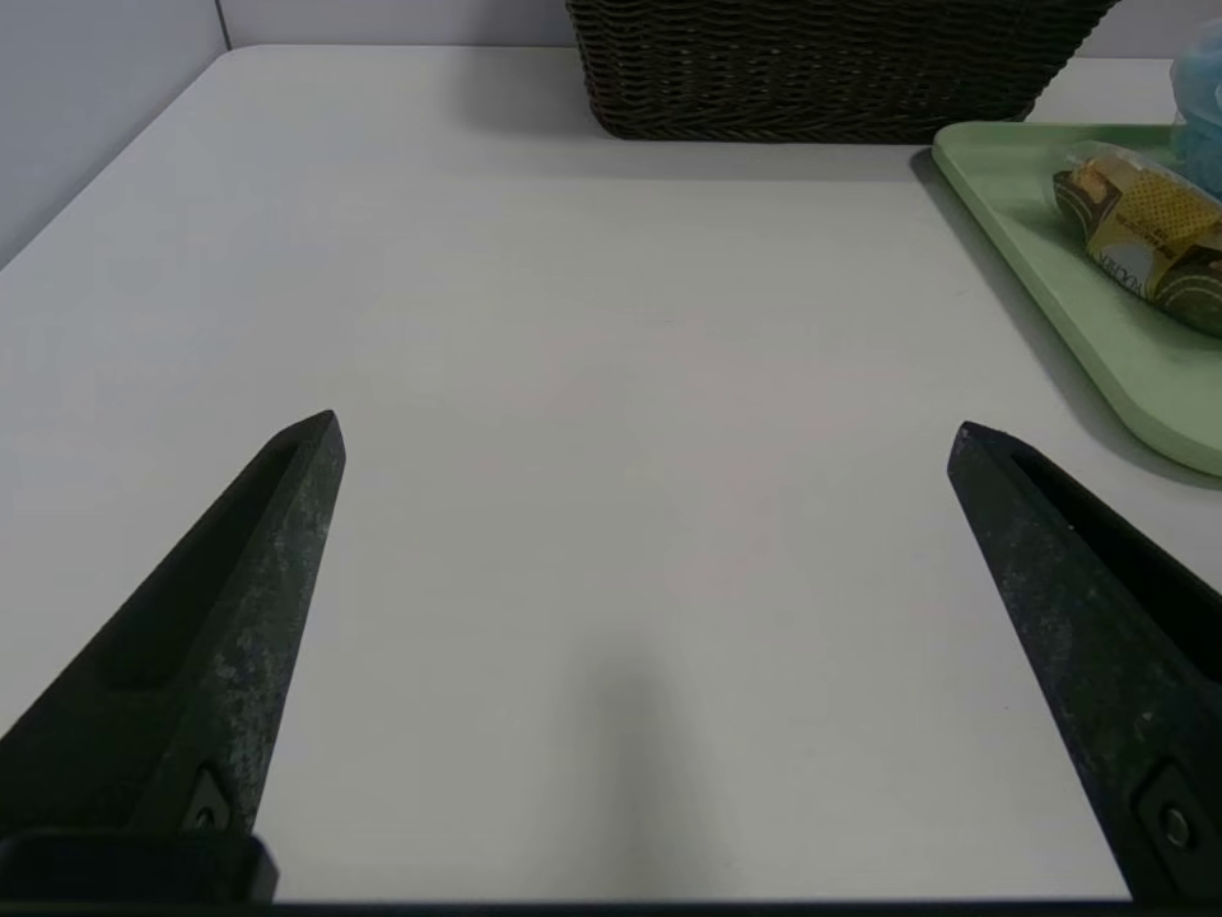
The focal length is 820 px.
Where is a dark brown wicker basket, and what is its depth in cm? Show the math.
Position in the image: (845, 71)
Edges: (586, 71), (1057, 71)
Apparent size = 1057 − 586 = 471 px
Physical size ≈ 24.0 cm
Depth = focal length × physical size ÷ apparent size = 820 × 24.0 ÷ 471 = 41.8 cm
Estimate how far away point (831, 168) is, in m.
0.424
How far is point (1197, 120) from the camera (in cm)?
35.4
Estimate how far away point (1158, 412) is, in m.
0.278
